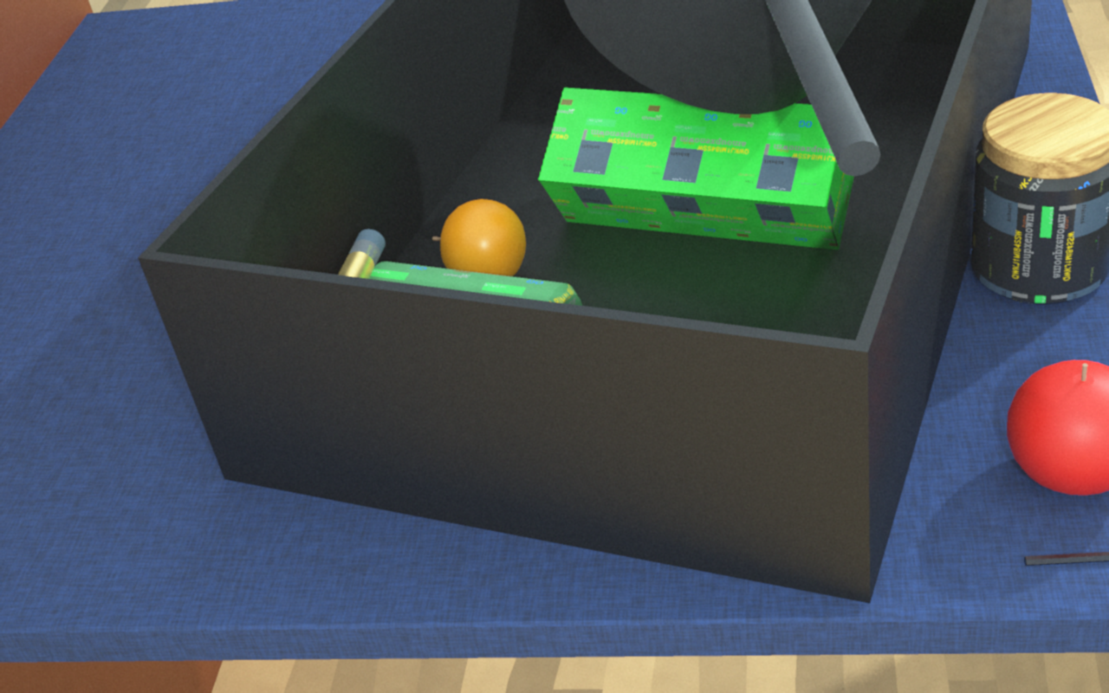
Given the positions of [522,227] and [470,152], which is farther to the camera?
[470,152]

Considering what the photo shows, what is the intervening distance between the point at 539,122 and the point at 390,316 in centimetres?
46.8

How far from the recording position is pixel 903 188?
1.042m

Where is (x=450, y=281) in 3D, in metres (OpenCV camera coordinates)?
(-0.066, -0.041, 0.918)

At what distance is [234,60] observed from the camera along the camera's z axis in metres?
1.362

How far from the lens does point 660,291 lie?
3.242 feet

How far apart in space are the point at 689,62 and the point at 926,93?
30.5cm

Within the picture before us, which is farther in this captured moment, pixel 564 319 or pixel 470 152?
pixel 470 152

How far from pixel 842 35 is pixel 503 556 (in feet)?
1.302

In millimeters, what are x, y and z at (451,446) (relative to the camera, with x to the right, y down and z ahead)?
(-56, 55, 805)

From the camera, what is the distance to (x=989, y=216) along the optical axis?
90.6 centimetres

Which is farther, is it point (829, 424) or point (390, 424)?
point (390, 424)

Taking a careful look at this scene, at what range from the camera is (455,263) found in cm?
98.8

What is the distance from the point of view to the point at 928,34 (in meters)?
1.193

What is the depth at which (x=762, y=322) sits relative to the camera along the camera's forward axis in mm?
947

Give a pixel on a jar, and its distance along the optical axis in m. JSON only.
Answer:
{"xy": [1042, 199], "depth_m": 0.872}

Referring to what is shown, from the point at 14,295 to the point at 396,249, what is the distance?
29.7cm

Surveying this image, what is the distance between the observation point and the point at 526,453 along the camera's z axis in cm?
78.5
